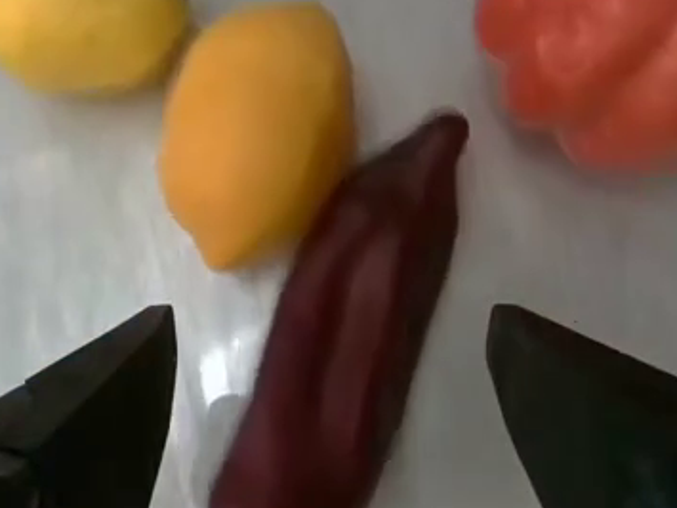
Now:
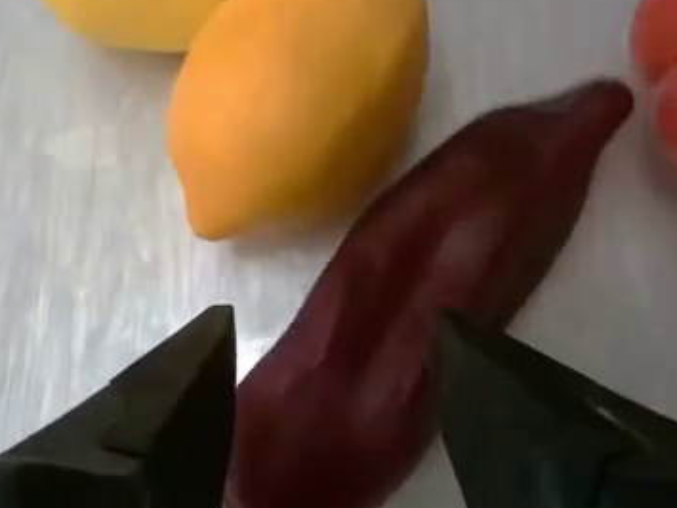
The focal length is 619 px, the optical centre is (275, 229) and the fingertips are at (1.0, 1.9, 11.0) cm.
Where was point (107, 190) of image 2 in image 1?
[73, 220]
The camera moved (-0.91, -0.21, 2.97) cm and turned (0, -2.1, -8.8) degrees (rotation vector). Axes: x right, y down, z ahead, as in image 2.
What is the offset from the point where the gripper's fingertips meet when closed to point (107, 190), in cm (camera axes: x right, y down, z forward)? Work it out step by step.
Same point in image 1: (73, 220)
Lens distortion: small
Corrected for the turn = (73, 220) rotated by (0, 2.1, 8.8) degrees = (101, 191)
Parallax in x = 101 − 107 = -6 px, too small to triangulate
Depth ≈ 18.1 cm
Right of the camera = (x − centre x) × depth ÷ focal length = (107 − 275) × 18.1 ÷ 619 = -4.9 cm
Down from the camera = (y − centre y) × depth ÷ focal length = (190 − 229) × 18.1 ÷ 619 = -1.1 cm
From the fingertips = (right, down, depth) − fingertips = (-4.9, -1.1, 18.1) − (1.0, 1.9, 11.0) = (-5.9, -3.0, 7.1) cm
Between the fingers? no
